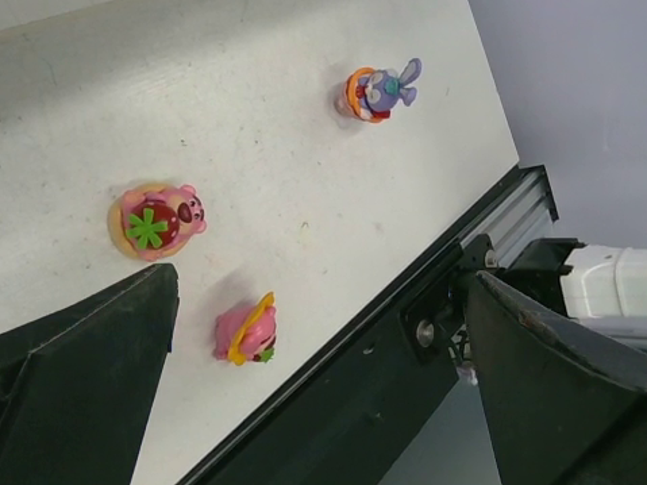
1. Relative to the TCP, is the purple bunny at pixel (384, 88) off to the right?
yes
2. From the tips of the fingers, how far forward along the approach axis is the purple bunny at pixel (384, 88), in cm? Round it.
around 30 cm
